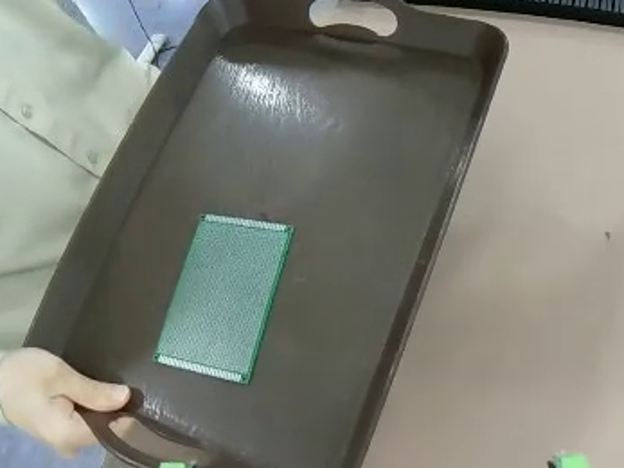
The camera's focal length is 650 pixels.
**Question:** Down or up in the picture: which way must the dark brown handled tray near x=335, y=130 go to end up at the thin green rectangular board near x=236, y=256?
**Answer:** Down.

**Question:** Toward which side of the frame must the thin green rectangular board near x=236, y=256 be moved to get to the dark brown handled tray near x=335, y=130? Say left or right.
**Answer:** Right.

